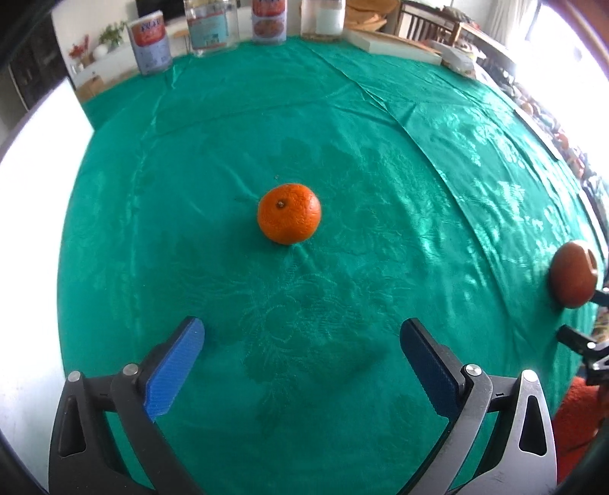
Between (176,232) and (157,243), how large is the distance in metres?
0.015

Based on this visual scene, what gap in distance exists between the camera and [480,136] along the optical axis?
0.693ft

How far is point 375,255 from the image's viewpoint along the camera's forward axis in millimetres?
134

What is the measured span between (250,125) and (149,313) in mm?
166

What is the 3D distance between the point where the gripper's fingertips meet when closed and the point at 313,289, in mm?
18

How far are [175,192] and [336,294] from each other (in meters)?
0.129

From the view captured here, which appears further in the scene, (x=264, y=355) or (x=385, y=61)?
(x=385, y=61)

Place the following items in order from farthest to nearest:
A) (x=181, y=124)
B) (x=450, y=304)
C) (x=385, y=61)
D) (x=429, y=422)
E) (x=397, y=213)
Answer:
1. (x=385, y=61)
2. (x=181, y=124)
3. (x=397, y=213)
4. (x=450, y=304)
5. (x=429, y=422)

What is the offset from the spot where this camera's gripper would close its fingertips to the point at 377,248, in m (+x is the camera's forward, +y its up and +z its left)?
(0.005, 0.037, -0.045)

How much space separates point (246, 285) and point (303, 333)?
0.039 meters

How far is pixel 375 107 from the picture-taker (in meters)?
0.204

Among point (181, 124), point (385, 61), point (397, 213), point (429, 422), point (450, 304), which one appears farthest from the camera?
point (385, 61)

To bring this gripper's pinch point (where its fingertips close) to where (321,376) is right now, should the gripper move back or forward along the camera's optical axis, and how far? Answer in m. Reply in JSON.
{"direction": "back", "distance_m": 0.026}

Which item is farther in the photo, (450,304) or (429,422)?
(450,304)

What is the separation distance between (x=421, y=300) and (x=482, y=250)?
74 millimetres

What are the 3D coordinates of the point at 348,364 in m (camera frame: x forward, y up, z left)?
(0.108, -0.057, -0.023)

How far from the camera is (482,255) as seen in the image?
13.8cm

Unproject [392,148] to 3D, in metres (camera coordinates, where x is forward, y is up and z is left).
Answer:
(0.176, 0.088, -0.077)

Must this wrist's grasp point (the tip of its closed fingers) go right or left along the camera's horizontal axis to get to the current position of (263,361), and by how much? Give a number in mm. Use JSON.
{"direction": "left", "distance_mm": 19}

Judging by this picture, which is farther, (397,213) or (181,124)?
(181,124)

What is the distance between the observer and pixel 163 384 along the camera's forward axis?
6.5 centimetres

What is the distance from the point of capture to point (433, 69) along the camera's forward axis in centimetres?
31.2

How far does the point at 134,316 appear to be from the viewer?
0.359 feet

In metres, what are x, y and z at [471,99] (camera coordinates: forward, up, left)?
(0.268, 0.270, -0.301)

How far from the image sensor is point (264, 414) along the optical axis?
9.5 centimetres

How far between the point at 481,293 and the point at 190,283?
187mm

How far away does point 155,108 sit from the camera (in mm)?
200
